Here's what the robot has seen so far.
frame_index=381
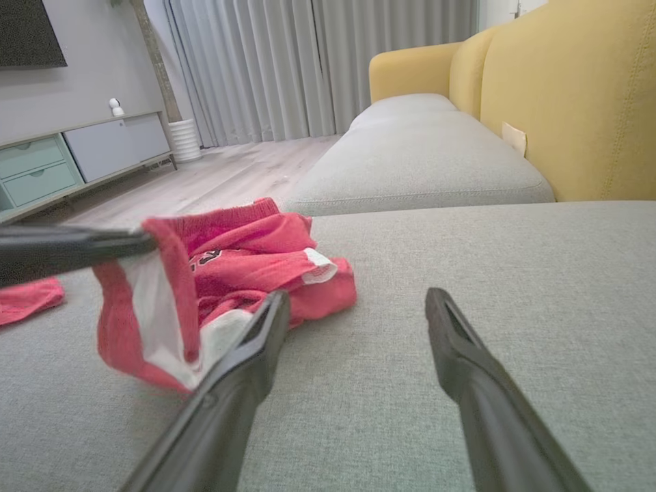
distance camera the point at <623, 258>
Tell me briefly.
I'd say 276 millimeters.
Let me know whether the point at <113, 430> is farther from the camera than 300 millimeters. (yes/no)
No
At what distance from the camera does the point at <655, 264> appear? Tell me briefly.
About 261 millimeters from the camera.
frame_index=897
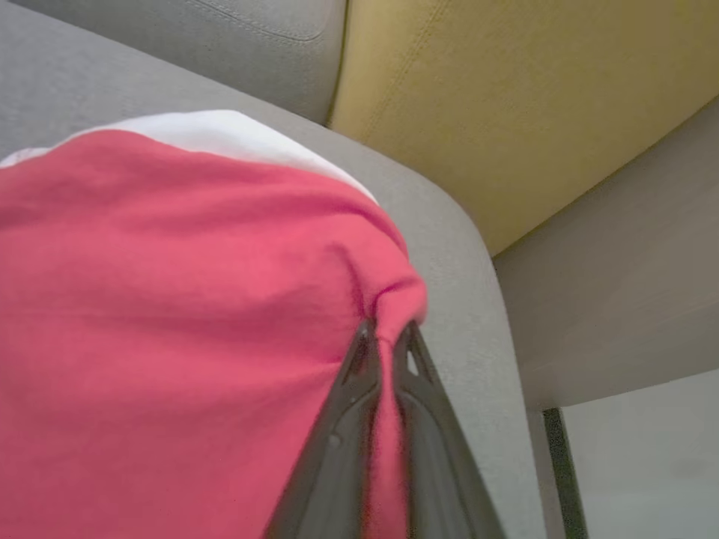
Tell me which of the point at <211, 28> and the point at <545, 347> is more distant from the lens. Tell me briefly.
The point at <545, 347> is deeper.
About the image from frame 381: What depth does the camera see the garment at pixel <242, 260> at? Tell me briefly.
I'd say 249 millimeters.
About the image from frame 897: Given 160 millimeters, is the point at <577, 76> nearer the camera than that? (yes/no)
No
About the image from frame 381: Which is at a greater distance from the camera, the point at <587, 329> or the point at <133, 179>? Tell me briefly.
The point at <133, 179> lies farther out.
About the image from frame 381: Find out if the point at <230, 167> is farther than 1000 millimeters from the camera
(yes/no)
Yes
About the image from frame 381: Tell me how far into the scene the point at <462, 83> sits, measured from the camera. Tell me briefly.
I'd say 1802 millimeters.
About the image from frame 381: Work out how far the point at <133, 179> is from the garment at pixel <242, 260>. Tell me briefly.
Just about 3307 millimeters.
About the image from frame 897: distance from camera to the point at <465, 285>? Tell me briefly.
Roughly 280 millimeters.
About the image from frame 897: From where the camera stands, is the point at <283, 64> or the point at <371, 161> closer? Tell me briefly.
The point at <371, 161> is nearer the lens.
